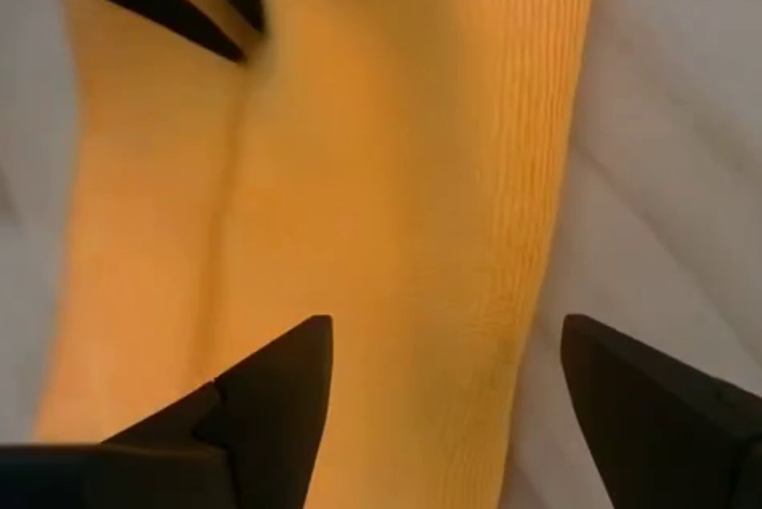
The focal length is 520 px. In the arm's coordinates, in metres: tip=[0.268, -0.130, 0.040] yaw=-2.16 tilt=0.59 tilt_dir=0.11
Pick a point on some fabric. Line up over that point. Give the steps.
Fabric: at (323, 179)
Going straight down, the gripper lands at: (501, 323)
Offset right in the image ≈ -0.057 m
Offset up in the image ≈ 0.045 m
Image right, in the arm's axes = (cos(yaw), sin(yaw)) = (cos(-2.16), sin(-2.16)) = (-0.556, -0.831)
Image up, in the arm's axes = (-sin(yaw), cos(yaw)) = (0.831, -0.556)
Move = offset right · image right + offset up · image up = -0.057 · (-0.556, -0.831) + 0.045 · (0.831, -0.556) = (0.069, 0.022) m
New position = tip + move = (0.268, -0.130) + (0.069, 0.022) = (0.337, -0.108) m
Length of the move = √(0.069² + 0.022²) = 0.072 m
Lined up to begin with (within 0.02 m)? 0.072 ≥ 0.02, so no
